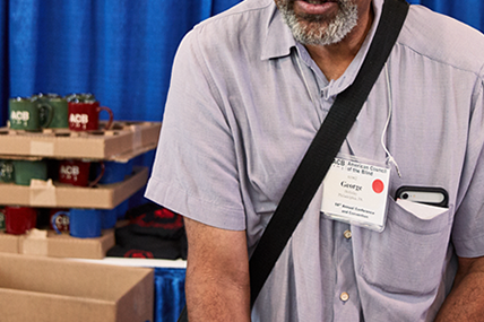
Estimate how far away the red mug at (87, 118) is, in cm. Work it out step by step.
Endpoints: (68, 116), (112, 116)
Real size ~ 14.8 cm
Apparent size = 112 - 68 = 44 px
Focal length ~ 890 px
Depth = focal length * real size / apparent size = 890 * 14.8 / 44 = 299.4 cm
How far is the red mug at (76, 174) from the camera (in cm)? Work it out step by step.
Endpoints: (49, 169), (104, 173)
Real size ~ 18.3 cm
Apparent size = sqrt((104 - 49)**2 + (173 - 169)**2) = 55 px
Depth = focal length * real size / apparent size = 890 * 18.3 / 55 = 296.1 cm
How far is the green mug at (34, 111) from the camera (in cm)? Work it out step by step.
Endpoints: (8, 111), (54, 110)
Real size ~ 15.5 cm
Apparent size = sqrt((54 - 8)**2 + (111 - 110)**2) = 46 px
Depth = focal length * real size / apparent size = 890 * 15.5 / 46 = 299.9 cm
